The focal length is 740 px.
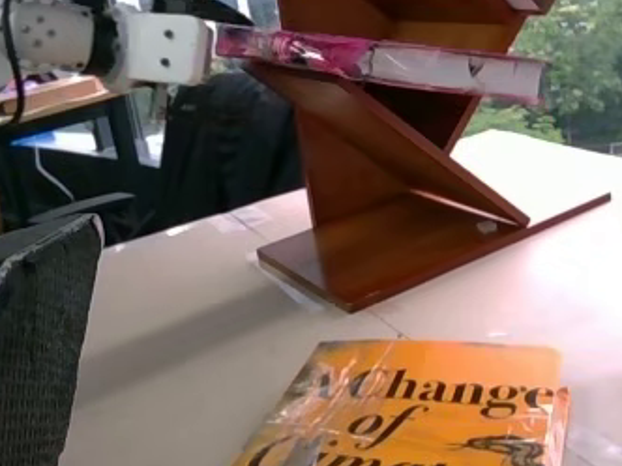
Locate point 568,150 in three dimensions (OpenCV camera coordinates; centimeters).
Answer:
(24.3, -7.8, 69.5)

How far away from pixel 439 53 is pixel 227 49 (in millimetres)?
138

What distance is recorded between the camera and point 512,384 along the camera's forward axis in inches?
13.75

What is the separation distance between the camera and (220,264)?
62.5 centimetres

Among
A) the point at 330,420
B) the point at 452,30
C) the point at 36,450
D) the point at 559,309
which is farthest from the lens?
the point at 452,30

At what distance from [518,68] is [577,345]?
0.166 metres

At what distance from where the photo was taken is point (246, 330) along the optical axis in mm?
512

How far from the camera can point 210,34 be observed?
0.474 metres

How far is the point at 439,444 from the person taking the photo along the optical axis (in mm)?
322

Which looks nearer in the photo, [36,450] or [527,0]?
[36,450]

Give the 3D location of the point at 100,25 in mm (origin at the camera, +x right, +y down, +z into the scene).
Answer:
(-140, -138, 477)

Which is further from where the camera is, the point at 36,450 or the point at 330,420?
the point at 330,420

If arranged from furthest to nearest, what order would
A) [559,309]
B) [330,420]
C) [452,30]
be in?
[452,30] > [559,309] > [330,420]

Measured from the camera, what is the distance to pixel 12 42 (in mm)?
447

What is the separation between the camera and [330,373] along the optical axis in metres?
0.396

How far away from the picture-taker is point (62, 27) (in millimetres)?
464

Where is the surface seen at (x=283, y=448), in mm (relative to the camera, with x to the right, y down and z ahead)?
(-12, 97, 346)

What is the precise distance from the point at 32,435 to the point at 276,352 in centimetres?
40.3

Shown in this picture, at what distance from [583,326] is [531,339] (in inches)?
1.22

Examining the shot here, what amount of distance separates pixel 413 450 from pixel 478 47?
32.2cm

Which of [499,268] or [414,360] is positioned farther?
[499,268]

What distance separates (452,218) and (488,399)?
10.83 inches

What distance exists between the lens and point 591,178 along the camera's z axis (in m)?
0.619
